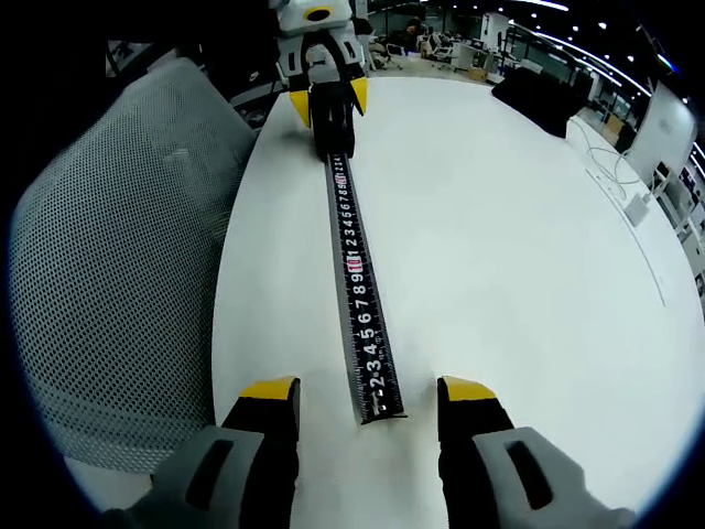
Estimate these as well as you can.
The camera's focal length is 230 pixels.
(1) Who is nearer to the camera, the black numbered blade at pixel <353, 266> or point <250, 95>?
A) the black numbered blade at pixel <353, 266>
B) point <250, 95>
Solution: A)
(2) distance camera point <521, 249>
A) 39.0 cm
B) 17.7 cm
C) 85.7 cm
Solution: B)
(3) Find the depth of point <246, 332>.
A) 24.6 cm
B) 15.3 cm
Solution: B)
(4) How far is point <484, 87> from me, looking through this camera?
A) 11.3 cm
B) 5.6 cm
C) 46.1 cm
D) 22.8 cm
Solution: C)
